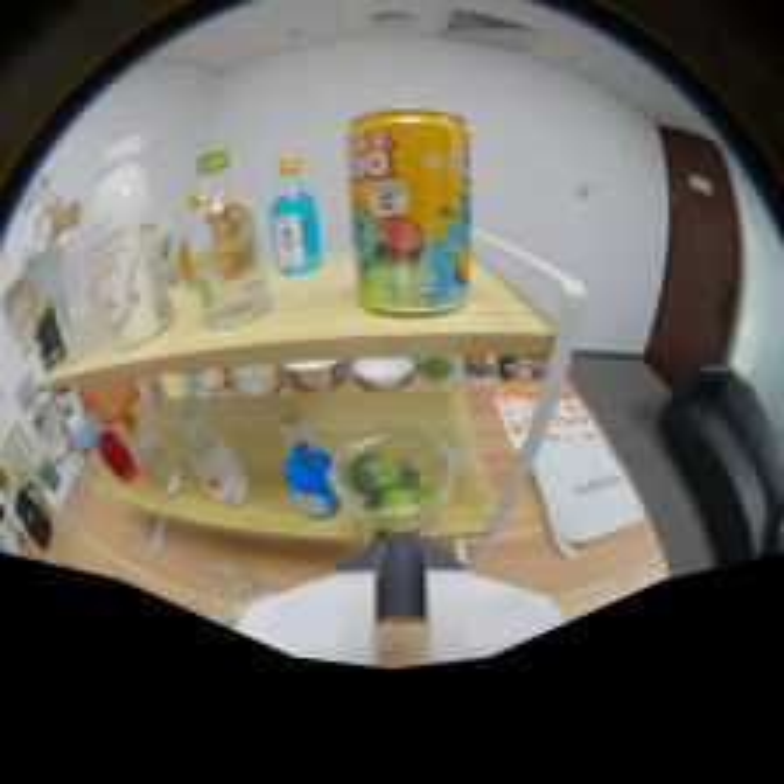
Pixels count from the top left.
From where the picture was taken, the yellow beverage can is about 10.2 cm away.
